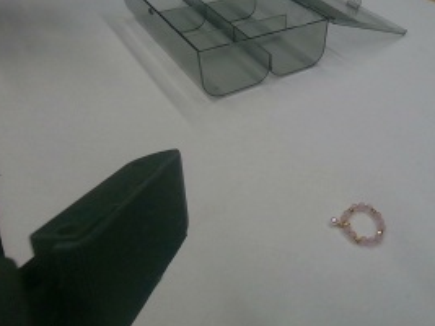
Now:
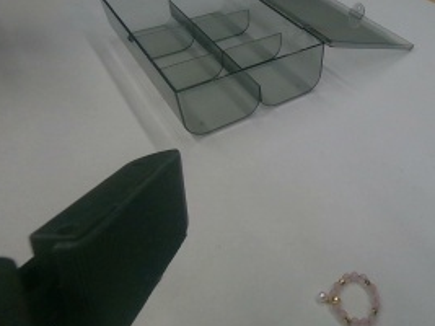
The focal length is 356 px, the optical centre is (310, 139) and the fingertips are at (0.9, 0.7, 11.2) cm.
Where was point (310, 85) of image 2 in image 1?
[313, 60]
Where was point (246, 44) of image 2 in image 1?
[255, 22]
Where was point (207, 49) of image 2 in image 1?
[218, 26]
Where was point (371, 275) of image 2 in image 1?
[376, 206]
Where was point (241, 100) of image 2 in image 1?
[251, 69]
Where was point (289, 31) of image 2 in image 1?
[293, 12]
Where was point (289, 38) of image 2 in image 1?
[294, 18]
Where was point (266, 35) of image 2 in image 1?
[272, 15]
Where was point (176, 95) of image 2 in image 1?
[198, 54]
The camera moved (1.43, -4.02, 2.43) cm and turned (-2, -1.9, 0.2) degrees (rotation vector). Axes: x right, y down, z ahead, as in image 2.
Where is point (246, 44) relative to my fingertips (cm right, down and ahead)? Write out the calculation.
In image 1: (255, 22)
Lens distortion: small
Corrected for the turn = (255, 22) rotated by (2, 1.9, -0.2) degrees = (266, 9)
Disparity in y = 9 − 44 = -35 px
Pixels from centre = 9 − 139 = -130 px
Depth = (focal length × move down − pixels from centre × move ahead) / disparity = (356 × (-4.02) − (-130) × 2.43) / (-35) = (-1431.12 − (-315.9)) / (-35) = -1115.22 / (-35) = 31.9 cm
Right of the camera = (x − centre x) × depth / focal length = (246 − 310) × 31.9 / 356 = -5.7 cm
Down from the camera = (y − centre y) × depth / focal length = (44 − 139) × 31.9 / 356 = -8.5 cm
From the fingertips = (right, down, depth) − fingertips = (-5.7, -8.5, 31.9) − (0.9, 0.7, 11.2) = (-6.6, -9.2, 20.7) cm
Between the fingers? no
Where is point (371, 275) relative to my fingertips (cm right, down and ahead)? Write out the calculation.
In image 1: (376, 206)
Lens distortion: small
Corrected for the turn = (376, 206) rotated by (2, 1.9, -0.2) degrees = (388, 193)
Disparity in y = 193 − 275 = -82 px
Pixels from centre = 193 − 139 = 54 px
Depth = (focal length × move down − pixels from centre × move ahead) / disparity = (356 × (-4.02) − 54 × 2.43) / (-82) = (-1431.12 − 131.22) / (-82) = -1562.34 / (-82) = 19.1 cm
Right of the camera = (x − centre x) × depth / focal length = (371 − 310) × 19.1 / 356 = 3.3 cm
Down from the camera = (y − centre y) × depth / focal length = (275 − 139) × 19.1 / 356 = 7.3 cm
From the fingertips = (right, down, depth) − fingertips = (3.3, 7.3, 19.1) − (0.9, 0.7, 11.2) = (2.4, 6.6, 7.9) cm
Between the fingers? no
